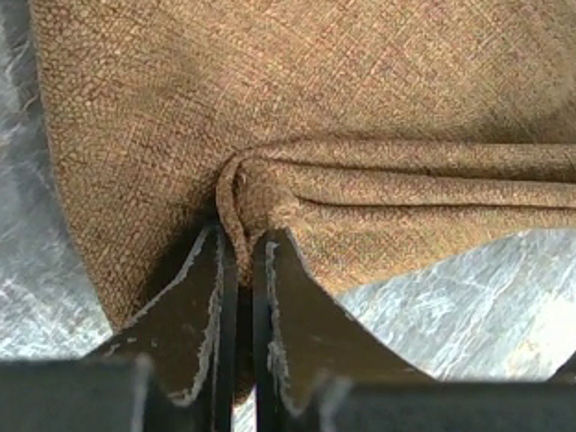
Euclidean the surface at (72, 300)–the surface at (26, 87): 4.6 cm
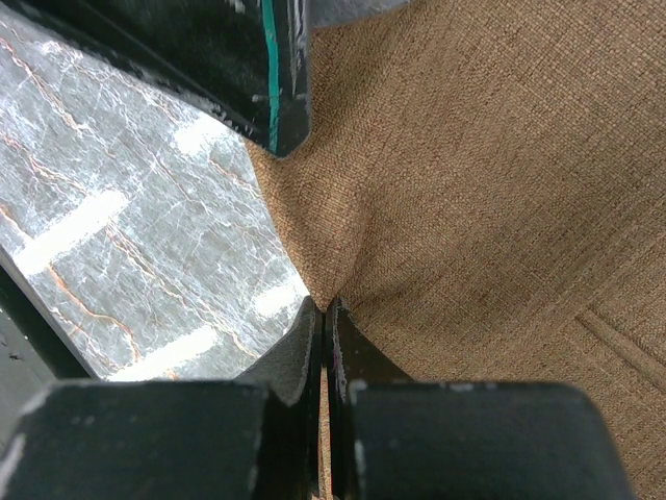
Euclidean the surface at (83, 285)–the surface at (517, 192): 19.4 cm
